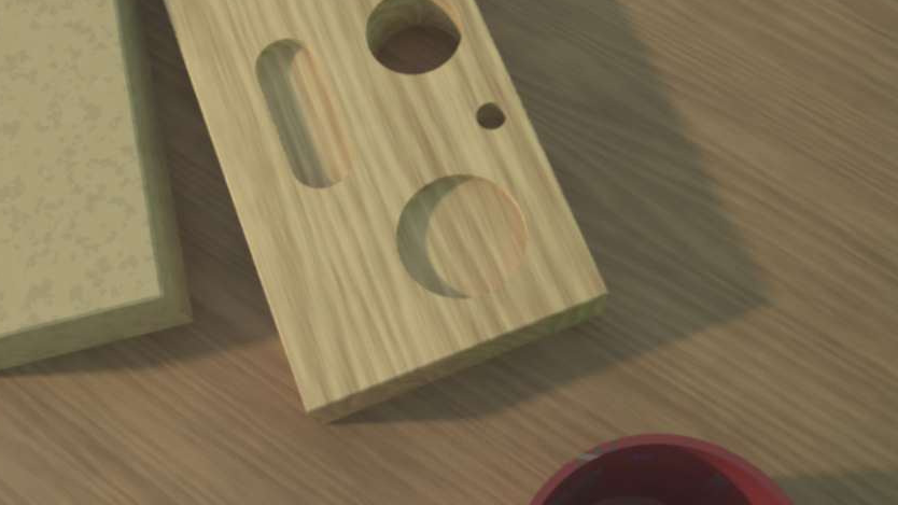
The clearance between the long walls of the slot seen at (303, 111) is 1.9 centimeters.
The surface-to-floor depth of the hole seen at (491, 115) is 1.1 centimeters.
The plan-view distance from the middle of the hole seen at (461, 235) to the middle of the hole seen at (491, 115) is 3.7 centimeters.
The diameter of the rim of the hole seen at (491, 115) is 0.9 centimeters.
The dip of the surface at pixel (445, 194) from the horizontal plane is 0°.
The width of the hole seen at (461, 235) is 3.7 centimeters.
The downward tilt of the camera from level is 72°.
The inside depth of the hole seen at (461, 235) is 0.4 centimeters.
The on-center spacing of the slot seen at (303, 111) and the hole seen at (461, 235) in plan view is 6.1 centimeters.
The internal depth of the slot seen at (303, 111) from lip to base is 0.5 centimeters.
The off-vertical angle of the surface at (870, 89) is 90°.
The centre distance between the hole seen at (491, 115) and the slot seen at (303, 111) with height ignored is 5.5 centimeters.
